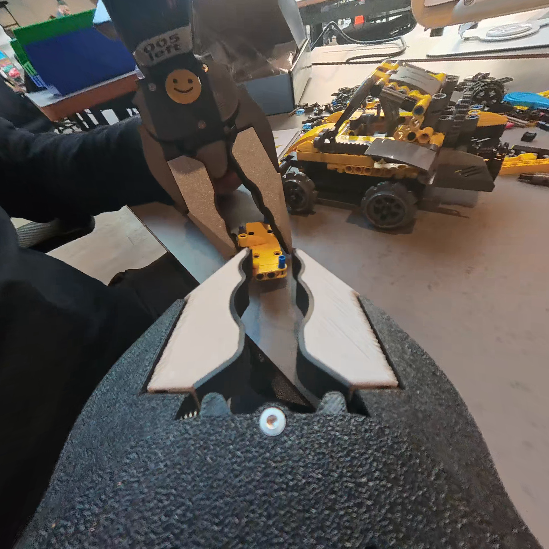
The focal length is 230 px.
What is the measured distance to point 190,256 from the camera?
22.5 centimetres

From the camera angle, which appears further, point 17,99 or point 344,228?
point 17,99

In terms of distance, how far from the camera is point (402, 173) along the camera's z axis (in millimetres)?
178

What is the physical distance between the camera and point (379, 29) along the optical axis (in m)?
1.737

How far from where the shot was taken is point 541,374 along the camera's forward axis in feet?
0.371

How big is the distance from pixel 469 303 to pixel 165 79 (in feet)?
0.843

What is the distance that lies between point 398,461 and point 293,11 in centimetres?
60.1

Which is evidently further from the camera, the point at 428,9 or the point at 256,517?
the point at 428,9

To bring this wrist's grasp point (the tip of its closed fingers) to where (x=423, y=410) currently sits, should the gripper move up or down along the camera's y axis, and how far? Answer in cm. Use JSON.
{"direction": "down", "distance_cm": 4.8}

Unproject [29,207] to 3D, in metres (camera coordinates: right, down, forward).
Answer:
(-0.323, -0.089, 0.304)

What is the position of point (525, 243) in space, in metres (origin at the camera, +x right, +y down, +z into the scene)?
(0.173, -0.022, 0.159)

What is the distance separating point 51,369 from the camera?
6.28 inches

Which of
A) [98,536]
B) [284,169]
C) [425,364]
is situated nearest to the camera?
[98,536]

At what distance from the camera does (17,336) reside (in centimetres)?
15.3

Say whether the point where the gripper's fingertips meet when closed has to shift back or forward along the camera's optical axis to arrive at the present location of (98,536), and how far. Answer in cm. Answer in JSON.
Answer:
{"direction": "back", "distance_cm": 11.6}

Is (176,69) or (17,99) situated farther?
(17,99)

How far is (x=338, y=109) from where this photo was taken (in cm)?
36.3

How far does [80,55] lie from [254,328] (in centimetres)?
93.6

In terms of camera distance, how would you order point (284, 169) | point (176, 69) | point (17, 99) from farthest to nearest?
point (17, 99) → point (284, 169) → point (176, 69)

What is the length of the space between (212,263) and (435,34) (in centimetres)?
221.7

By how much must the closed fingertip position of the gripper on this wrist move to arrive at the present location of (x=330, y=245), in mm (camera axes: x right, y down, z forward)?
(48, -11, 43)

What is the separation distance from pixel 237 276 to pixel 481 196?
22.1 cm

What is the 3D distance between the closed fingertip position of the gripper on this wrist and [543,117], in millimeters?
324

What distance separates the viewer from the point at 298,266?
125 mm

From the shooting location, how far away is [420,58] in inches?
17.87

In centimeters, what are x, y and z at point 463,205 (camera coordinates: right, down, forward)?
(15.8, -5.8, 19.2)

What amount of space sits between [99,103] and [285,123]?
22.70 inches
